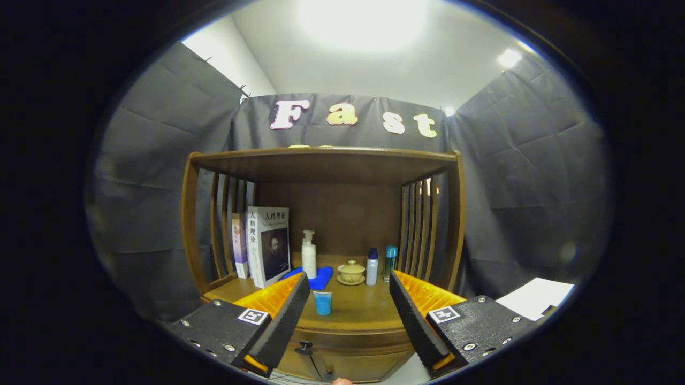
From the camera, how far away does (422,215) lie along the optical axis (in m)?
0.402

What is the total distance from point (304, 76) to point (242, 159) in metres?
2.858

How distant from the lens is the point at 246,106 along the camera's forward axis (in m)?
1.065

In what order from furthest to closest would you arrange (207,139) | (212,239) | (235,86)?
(235,86), (207,139), (212,239)

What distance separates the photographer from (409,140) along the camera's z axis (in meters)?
1.226

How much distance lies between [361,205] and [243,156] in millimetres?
419

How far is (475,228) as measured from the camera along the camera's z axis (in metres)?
0.872

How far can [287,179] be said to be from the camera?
20.53 inches

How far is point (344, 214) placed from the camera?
23.49 inches

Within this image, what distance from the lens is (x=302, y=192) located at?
600 millimetres

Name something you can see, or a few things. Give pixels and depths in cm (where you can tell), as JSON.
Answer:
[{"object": "drawer", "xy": [342, 363]}, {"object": "dark handle", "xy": [305, 348]}, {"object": "blue cloth", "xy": [320, 278], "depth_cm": 47.9}, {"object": "blue cup", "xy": [322, 302], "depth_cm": 30.6}]

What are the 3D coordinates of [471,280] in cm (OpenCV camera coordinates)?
(81.1, 61.0, 81.3)

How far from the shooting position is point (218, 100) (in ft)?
2.645

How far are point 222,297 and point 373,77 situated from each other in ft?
10.104

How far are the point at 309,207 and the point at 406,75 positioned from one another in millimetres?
2710

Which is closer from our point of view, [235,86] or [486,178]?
[486,178]

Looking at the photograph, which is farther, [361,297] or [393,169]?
[361,297]

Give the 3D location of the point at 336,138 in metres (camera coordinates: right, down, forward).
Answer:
(-0.075, -0.496, 1.167)
